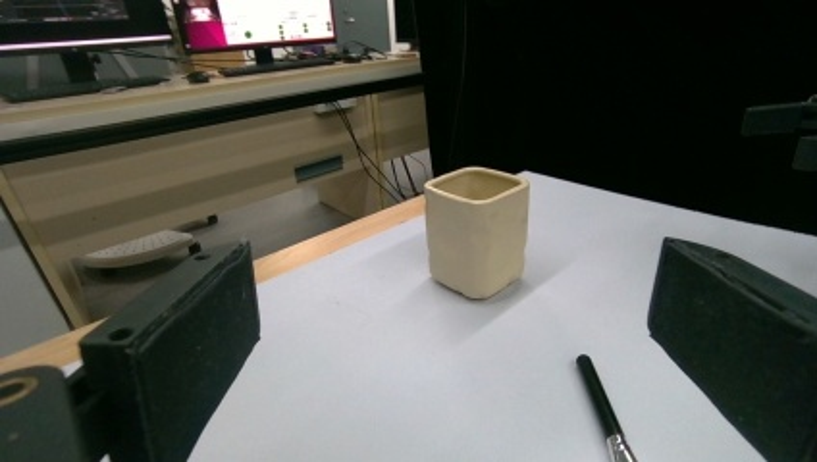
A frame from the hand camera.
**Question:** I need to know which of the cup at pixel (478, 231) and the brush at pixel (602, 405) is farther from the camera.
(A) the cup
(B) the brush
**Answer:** A

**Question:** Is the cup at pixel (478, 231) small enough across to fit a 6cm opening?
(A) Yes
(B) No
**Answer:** B

